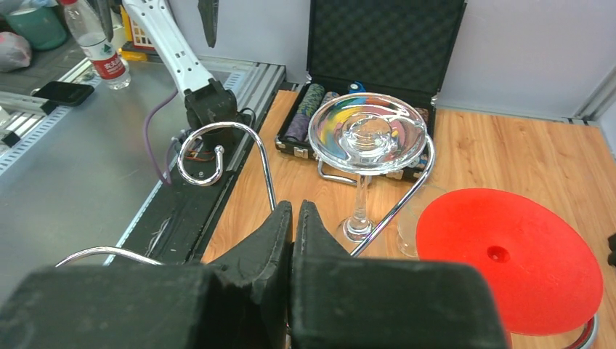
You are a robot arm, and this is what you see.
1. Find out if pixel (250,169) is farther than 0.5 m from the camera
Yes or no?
yes
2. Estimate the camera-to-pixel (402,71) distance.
0.672 m
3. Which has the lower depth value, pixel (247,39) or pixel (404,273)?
pixel (404,273)
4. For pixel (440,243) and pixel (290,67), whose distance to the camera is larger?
pixel (290,67)
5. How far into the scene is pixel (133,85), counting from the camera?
0.811 m
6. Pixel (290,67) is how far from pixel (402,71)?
0.304 m
